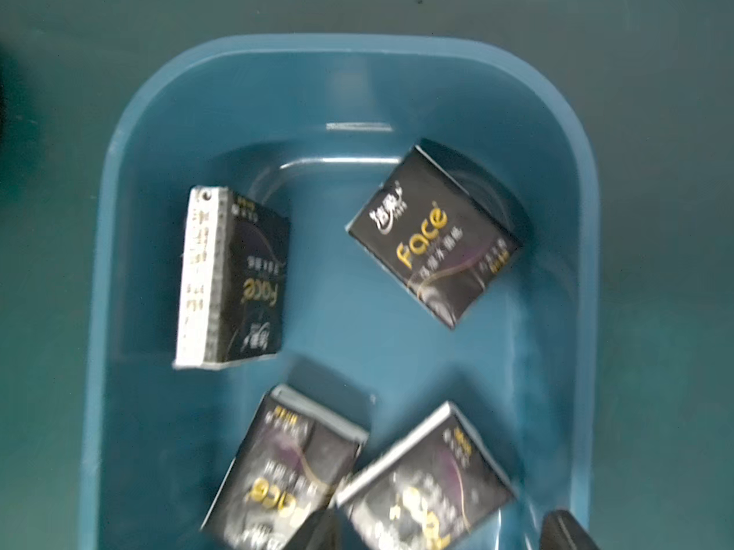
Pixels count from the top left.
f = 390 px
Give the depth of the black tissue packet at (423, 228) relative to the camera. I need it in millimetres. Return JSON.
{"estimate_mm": 170}

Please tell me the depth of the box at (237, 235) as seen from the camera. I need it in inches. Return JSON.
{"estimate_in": 6.3}

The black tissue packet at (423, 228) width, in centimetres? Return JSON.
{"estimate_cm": 6.2}

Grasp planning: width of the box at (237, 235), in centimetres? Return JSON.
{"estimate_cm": 4.5}

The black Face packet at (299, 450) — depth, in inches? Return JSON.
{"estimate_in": 6.8}

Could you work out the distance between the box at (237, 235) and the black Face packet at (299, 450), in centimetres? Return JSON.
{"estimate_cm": 8.9}

